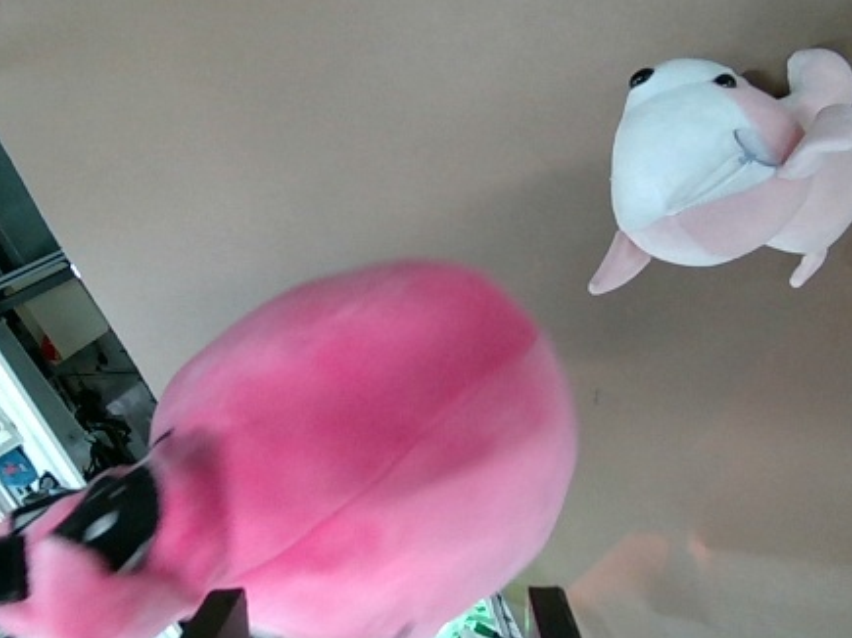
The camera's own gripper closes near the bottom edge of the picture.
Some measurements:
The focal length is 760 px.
Q: Robot self-check: advance 30cm in gripper direction; still short of the toy located at 371,456? (Y/N)
A: N
Q: Is the pointing axis of your fingers within 5cm of the toy located at 371,456? (Y/N)
A: Y
